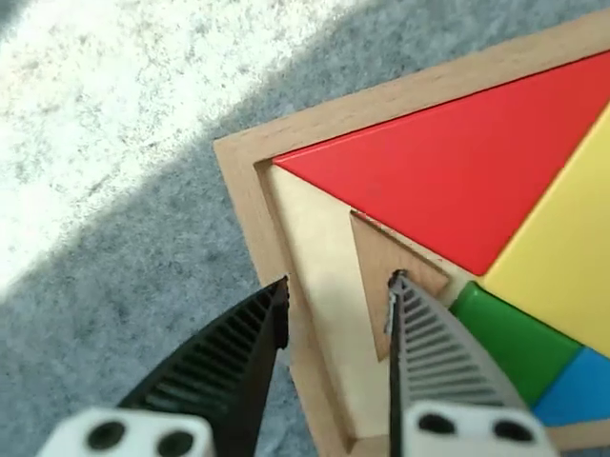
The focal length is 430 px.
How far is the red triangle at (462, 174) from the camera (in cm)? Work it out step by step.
True size ≈ 4.4 cm
Edges: (441, 105), (491, 263)
Apparent size = √((491 − 441)² + (263 − 105)²) = 166 px
Distance from the camera = focal length × true size / apparent size = 430 × 4.4 / 166 = 11.4 cm
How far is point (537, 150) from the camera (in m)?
0.106
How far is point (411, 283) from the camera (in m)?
0.116
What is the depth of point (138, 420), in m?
0.075
